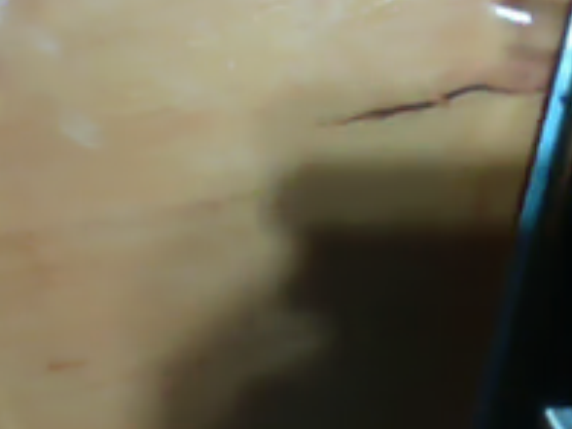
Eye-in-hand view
<question>Where along the depth axis is the spot at (334,80), counting from the camera? Give it in inches.</question>
<answer>16.6 in</answer>
<question>Checking: how far is the spot at (334,80) from the spot at (462,194)? Give it in inches.</question>
<answer>2.2 in</answer>
<question>Quick sanity check: the spot at (462,194) more than 11 in out from the camera? True or false?</question>
<answer>true</answer>
